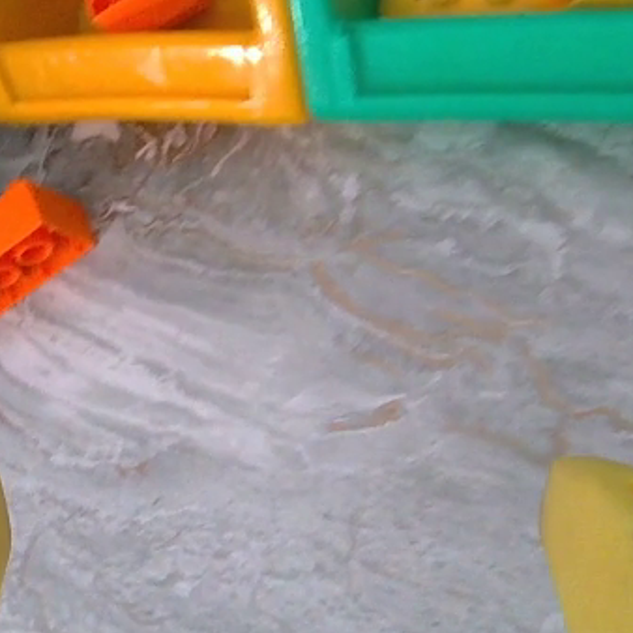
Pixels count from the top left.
**After going 30 cm forward, am I still short of the green bin at <527, 81>? Write 1 for yes and 0 for no.**
0

**Give the two-axis move, ignoring depth, that centers the gripper on the yellow bin at <133, 72>.**
4.2 cm to the left, then 1.7 cm up

**left or right of the jaws: the green bin at <527, 81>**
right

**How much reach is still needed along the approach axis to get level with the yellow bin at <133, 72>?**
about 15.6 cm

**The green bin at <527, 81> relative to the end effector axis, up/down, as seen from the wrist camera?**
2.5 cm up

